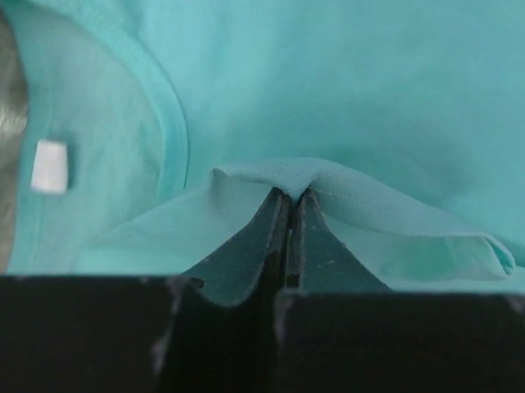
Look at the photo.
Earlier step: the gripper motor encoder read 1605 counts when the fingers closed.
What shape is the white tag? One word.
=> Rectangular
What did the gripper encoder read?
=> It read 1605 counts.
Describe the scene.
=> A teal garment, apparently a shirt, fills most of the view, with its curved neckline and a small white tag at the left. Dark gripper fingers at the bottom are pinching a fold of the fabric. A bit of grey-brown surface shows at the left edge.
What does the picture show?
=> A dark gripper pinching a fold of teal fabric on what looks like a shirt.
How long is the small white label near (51, 166) from one end to the other? [inches]
=> Around 1.1 inches
